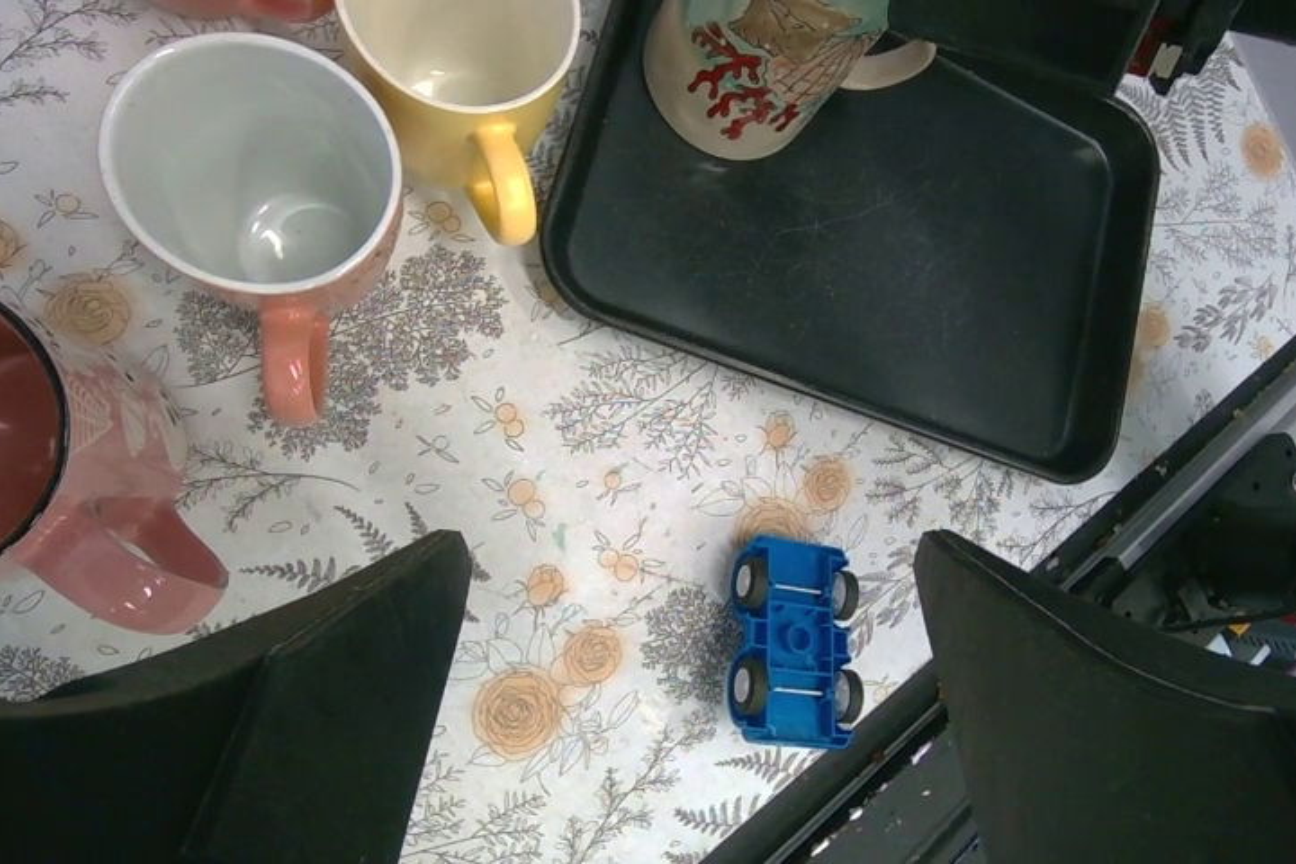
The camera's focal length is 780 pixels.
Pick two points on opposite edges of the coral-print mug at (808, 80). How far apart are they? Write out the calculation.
Actual span ≈ 12.8 cm
Opposite edges: (647, 80), (906, 80)
Span in the image = 906 − 647 = 259 px
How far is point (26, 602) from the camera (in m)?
0.289
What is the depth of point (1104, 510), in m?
0.479
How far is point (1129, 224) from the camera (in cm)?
47.7
